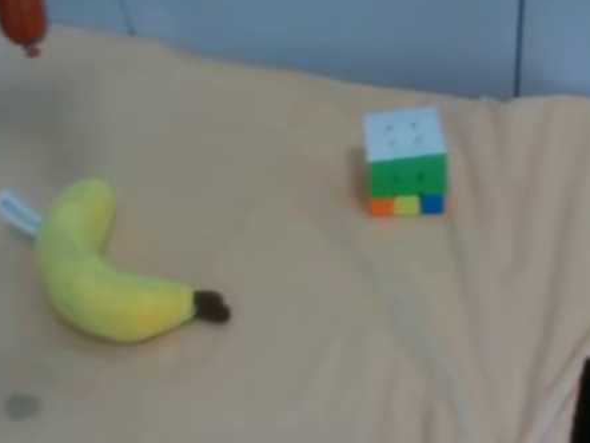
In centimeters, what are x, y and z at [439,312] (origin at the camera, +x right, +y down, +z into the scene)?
(9.2, 5.8, 51.8)

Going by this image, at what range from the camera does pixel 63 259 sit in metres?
0.542

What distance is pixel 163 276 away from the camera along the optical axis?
0.580 metres

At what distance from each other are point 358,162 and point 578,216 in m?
0.170

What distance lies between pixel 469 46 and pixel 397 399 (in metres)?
0.337

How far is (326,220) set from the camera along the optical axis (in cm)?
59.6

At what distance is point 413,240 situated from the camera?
56.8 centimetres

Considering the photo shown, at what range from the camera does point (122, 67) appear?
795 millimetres

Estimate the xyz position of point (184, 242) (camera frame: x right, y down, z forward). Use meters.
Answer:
(-0.081, 0.015, 0.602)

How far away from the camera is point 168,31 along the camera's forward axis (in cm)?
82.2

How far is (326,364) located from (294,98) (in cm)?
29.2

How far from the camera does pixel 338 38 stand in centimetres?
74.0

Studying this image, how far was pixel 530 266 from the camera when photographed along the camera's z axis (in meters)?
0.536

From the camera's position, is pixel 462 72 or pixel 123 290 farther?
pixel 462 72

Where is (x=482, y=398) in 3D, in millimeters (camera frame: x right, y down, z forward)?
(107, 101, 468)

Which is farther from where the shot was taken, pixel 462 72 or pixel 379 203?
pixel 462 72

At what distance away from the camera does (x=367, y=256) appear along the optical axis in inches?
22.20

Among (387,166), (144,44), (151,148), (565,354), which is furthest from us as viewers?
(144,44)

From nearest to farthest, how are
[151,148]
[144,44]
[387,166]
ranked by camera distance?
[387,166], [151,148], [144,44]

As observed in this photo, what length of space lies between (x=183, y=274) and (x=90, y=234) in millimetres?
71

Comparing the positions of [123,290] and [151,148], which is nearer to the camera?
[123,290]

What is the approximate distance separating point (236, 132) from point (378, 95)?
0.408ft

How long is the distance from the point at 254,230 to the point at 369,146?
10.5cm
